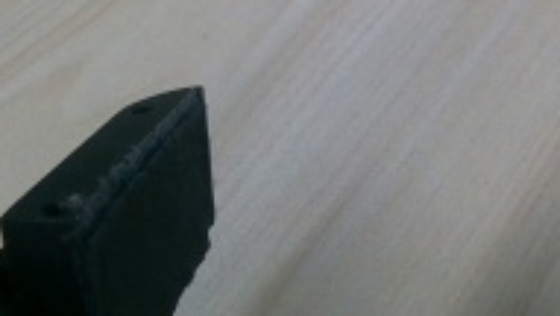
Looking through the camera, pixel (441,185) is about 0.132 m away.
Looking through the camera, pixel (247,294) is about 0.129 m away.
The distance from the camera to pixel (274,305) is 0.128 m.
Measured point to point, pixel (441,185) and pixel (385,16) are 0.046 m apart.
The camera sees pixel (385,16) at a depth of 0.151 m.
